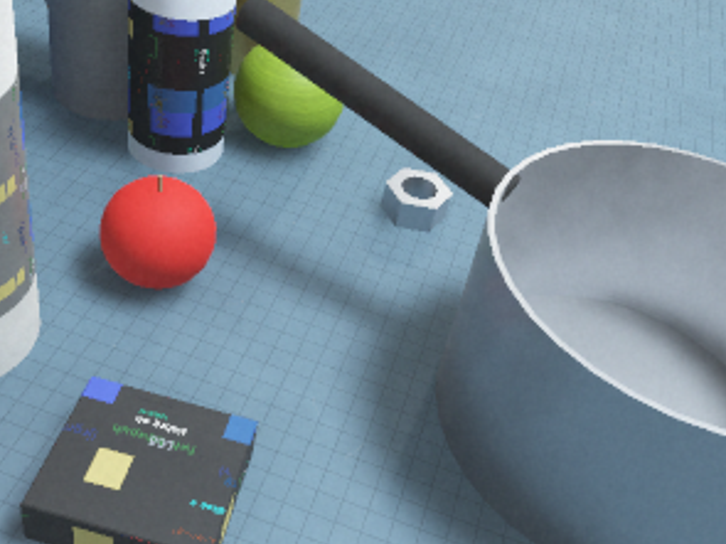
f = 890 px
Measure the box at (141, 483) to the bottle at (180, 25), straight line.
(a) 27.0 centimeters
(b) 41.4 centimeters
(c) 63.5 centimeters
(a) 27.0 centimeters
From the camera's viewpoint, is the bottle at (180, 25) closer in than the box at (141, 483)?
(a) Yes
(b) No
(b) No
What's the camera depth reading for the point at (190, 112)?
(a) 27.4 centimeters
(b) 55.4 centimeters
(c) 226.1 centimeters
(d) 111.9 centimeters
(b) 55.4 centimeters
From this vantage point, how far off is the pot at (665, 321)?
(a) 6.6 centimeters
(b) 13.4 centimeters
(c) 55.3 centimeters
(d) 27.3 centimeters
(c) 55.3 centimeters
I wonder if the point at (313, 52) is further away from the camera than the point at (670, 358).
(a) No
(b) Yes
(a) No
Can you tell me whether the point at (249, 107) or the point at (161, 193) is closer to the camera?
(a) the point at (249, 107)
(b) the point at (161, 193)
(b) the point at (161, 193)
